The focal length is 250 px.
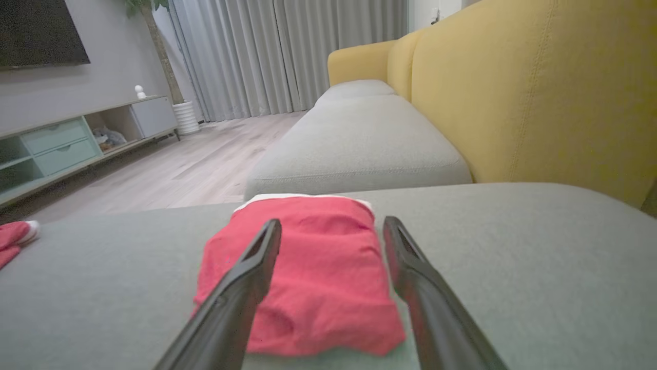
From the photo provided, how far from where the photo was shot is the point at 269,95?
353.1 centimetres

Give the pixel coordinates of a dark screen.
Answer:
[41, 31]

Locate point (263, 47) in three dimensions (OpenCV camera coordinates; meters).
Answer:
(-0.851, -2.052, 3.249)

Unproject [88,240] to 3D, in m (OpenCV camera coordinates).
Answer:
(-0.363, 0.053, 0.372)

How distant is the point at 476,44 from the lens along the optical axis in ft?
1.890

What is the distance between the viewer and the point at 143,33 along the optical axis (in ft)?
9.148

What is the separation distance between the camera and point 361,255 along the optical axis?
0.653ft

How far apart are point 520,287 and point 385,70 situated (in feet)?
8.796

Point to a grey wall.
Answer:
(31, 103)

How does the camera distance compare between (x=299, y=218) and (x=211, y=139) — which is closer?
(x=299, y=218)

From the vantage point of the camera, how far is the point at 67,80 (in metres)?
2.009

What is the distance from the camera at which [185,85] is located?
3444 mm

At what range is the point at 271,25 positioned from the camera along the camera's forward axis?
3123 millimetres

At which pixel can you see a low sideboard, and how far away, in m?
(123, 116), 2.282 m

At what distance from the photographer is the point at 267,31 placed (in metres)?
3.160

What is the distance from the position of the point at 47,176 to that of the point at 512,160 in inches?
98.85

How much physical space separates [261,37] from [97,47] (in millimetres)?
1744

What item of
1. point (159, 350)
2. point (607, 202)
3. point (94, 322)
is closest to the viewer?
point (159, 350)

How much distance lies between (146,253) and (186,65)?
408.8cm

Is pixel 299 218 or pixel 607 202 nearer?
pixel 299 218
